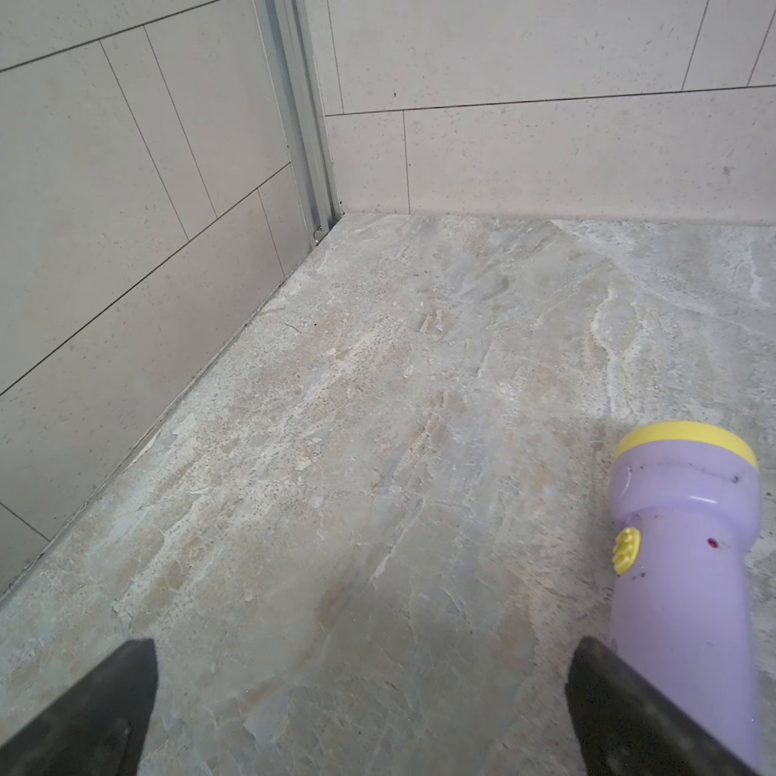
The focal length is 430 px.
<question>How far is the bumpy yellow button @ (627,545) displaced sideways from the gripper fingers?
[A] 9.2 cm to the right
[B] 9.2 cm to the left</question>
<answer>[A]</answer>
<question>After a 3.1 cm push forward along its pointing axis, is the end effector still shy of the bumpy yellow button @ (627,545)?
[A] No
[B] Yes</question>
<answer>[B]</answer>
